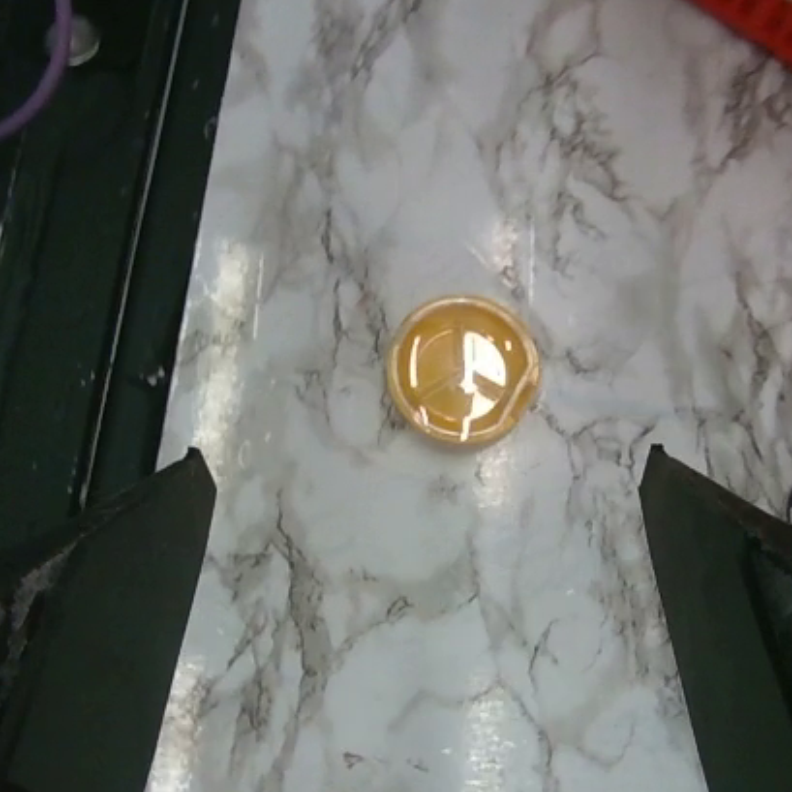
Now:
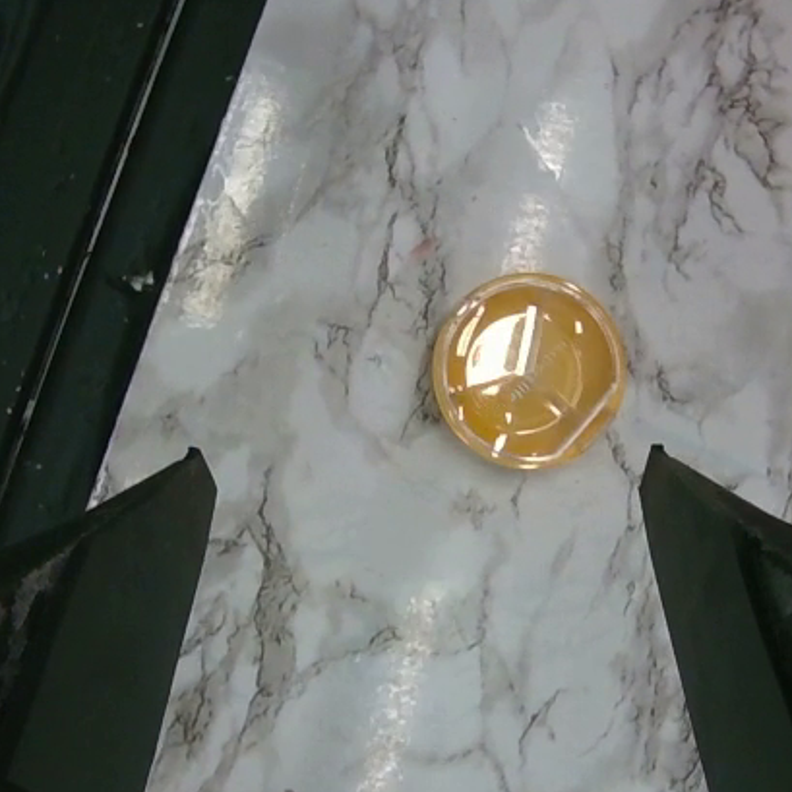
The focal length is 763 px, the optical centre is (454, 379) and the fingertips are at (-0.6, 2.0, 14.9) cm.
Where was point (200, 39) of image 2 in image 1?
[169, 192]
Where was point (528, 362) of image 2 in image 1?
[462, 364]
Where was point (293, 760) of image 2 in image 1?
[345, 726]
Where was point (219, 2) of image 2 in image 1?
[178, 164]
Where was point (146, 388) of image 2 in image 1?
[171, 451]
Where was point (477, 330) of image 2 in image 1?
[418, 350]
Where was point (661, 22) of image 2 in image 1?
[505, 104]
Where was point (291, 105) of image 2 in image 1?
[244, 222]
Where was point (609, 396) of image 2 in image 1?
[527, 373]
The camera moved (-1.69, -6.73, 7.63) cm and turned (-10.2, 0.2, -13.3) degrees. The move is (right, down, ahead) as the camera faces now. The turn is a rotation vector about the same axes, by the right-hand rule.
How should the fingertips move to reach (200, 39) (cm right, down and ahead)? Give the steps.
In image 1: (169, 192)
Lens distortion: small
Without the rotation = (169, 192) rotated by (10.2, -0.2, 13.3) degrees = (216, -27)
Shift in y = -27 - 39 = -66 px
Pixels from centre = -27 - 379 = -406 px
Depth = (focal length · move down - pixels from centre · move ahead) / shift = (763 · (-6.73) - (-406) · 7.63) / (-66) = (-5134.99 - (-3097.78)) / (-66) = -2037.21 / (-66) = 30.9 cm
Right of the camera ≈ -10.4 cm
Down from the camera ≈ -13.9 cm
Offset = (right, down, depth) - fingertips = (-10.4, -13.9, 30.9) - (-0.6, 2.0, 14.9) = (-9.8, -15.9, 16.0) cm
Between the fingers? no
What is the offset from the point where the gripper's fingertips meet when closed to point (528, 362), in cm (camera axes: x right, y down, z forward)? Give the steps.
In image 1: (462, 364)
Lens distortion: small
Without the rotation = (462, 364) rotated by (10.2, -0.2, 13.3) degrees = (479, 229)
Shift in y = 229 - 362 = -133 px
Pixels from centre = 229 - 379 = -150 px
Depth = (focal length · move down - pixels from centre · move ahead) / shift = (763 · (-6.73) - (-150) · 7.63) / (-133) = (-5134.99 - (-1144.5)) / (-133) = -3990.49 / (-133) = 30.0 cm
Right of the camera = (x - centre x) · depth / focal length = (528 - 454) · 30.0 / 763 = 2.9 cm
Down from the camera = (y - centre y) · depth / focal length = (362 - 379) · 30.0 / 763 = -0.7 cm
Offset = (right, down, depth) - fingertips = (2.9, -0.7, 30.0) - (-0.6, 2.0, 14.9) = (3.5, -2.7, 15.1) cm
Between the fingers? no
